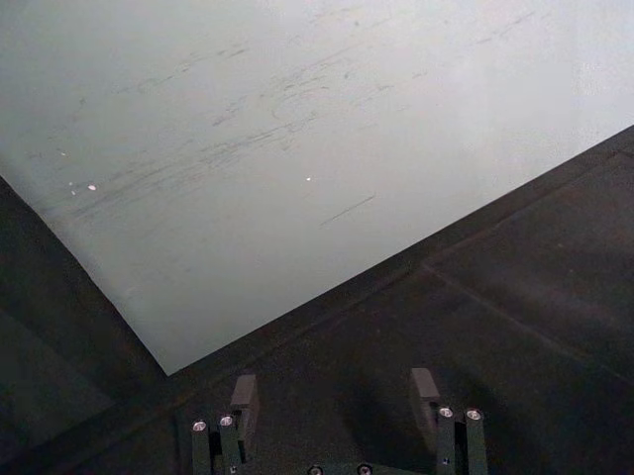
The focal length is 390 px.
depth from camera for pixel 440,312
34.6 centimeters

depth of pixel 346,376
32.1 centimeters

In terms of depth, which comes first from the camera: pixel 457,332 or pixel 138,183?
pixel 457,332

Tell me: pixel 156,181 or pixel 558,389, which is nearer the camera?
pixel 558,389

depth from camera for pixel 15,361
50.8 centimeters

